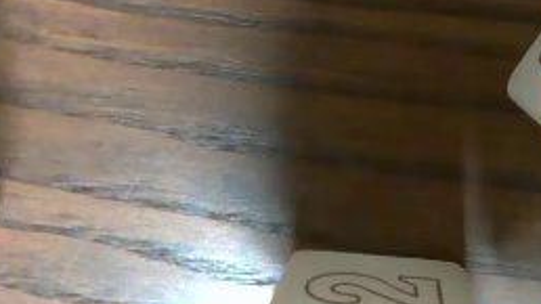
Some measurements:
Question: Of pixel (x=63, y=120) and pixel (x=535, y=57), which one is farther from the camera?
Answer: pixel (x=63, y=120)

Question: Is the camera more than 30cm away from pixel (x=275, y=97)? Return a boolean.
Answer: False

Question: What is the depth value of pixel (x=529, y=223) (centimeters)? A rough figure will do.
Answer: 11

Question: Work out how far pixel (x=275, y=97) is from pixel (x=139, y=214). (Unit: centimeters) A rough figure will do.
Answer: 3

